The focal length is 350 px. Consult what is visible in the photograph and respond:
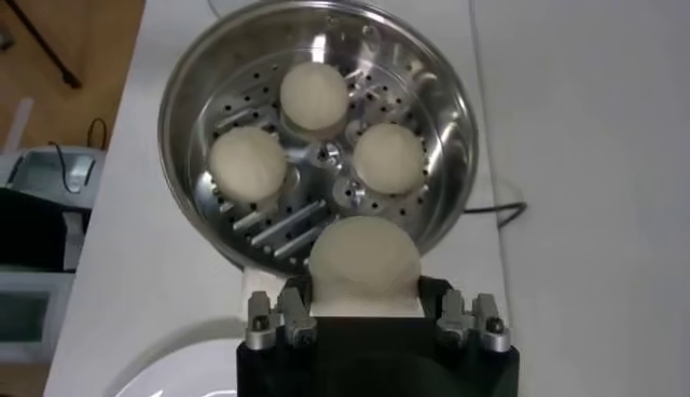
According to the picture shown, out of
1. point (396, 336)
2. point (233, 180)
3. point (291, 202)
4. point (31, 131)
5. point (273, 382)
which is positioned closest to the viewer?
point (273, 382)

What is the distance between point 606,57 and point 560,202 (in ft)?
1.165

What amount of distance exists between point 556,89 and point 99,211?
787 mm

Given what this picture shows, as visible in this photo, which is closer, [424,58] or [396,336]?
[396,336]

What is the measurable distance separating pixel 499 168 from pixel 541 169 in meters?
0.075

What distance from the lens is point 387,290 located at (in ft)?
0.701

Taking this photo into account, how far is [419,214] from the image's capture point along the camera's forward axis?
38.7cm

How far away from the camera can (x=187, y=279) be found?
1.549 feet

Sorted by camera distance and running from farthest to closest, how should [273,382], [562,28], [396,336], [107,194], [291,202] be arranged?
[562,28] → [107,194] → [291,202] → [396,336] → [273,382]

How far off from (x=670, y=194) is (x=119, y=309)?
0.886m

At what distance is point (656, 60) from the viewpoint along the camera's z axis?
2.356 feet

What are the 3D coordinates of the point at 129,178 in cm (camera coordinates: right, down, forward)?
(-31.5, -3.1, 50.5)

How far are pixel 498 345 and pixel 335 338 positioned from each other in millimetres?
68

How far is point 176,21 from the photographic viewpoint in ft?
1.968

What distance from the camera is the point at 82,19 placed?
1.416 metres

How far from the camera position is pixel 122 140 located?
52.1 cm

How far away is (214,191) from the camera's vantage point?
14.42 inches

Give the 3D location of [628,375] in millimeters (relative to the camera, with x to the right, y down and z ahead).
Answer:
(393, 247, 494)

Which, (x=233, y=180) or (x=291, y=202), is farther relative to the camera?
(x=291, y=202)

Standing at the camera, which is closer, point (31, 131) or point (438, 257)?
point (438, 257)

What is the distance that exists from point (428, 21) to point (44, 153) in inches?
43.65

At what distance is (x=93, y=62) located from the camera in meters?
1.366

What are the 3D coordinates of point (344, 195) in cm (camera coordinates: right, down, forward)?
(-0.5, -0.5, 38.6)
